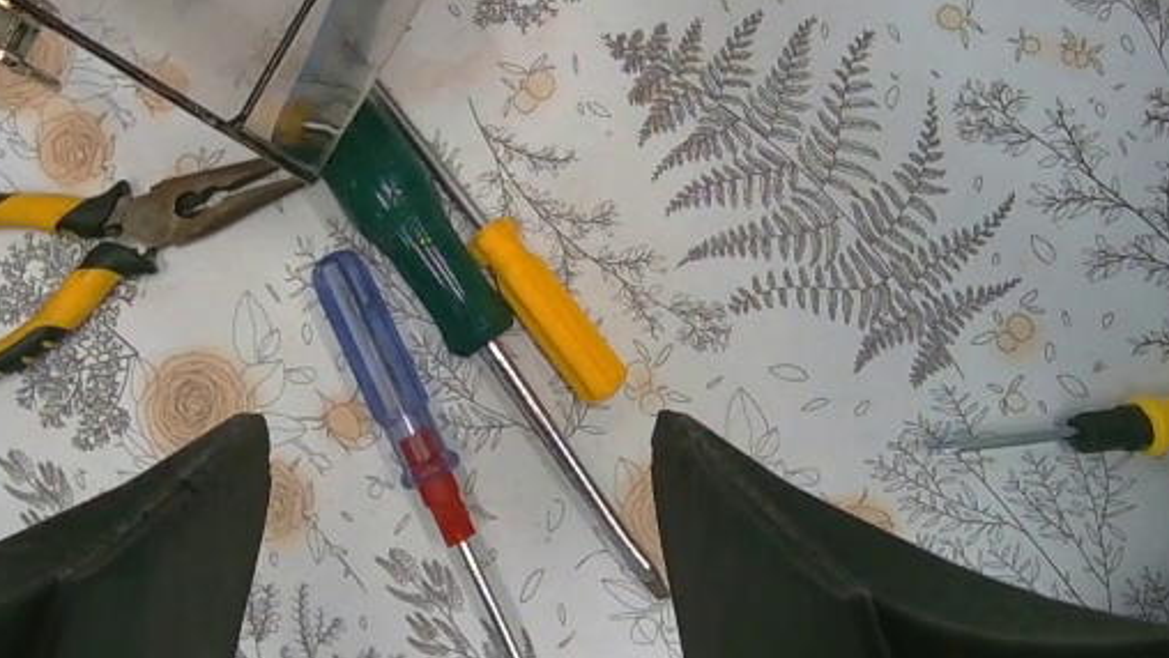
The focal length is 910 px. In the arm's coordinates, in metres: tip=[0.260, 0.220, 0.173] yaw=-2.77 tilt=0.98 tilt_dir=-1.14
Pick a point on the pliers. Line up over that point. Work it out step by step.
Pliers: pixel (182, 210)
Where the gripper would land: (507, 424)
Offset right in the picture ≈ -0.113 m
Offset up in the picture ≈ 0.075 m
Picture right, in the arm's axes = (cos(yaw), sin(yaw)) = (cos(-2.77), sin(-2.77)) = (-0.932, -0.363)
Picture up, in the arm's axes = (-sin(yaw), cos(yaw)) = (0.363, -0.932)
Move = offset right × picture right + offset up × picture up = -0.113 × (-0.932, -0.363) + 0.075 × (0.363, -0.932) = (0.133, -0.029) m
Target = tip + move = (0.260, 0.220) + (0.133, -0.029) = (0.393, 0.191) m
Distance to move = √(0.133² + (-0.029)²) = 0.136 m
Already lined up (within 0.02 m)? 0.136 ≥ 0.02, so no
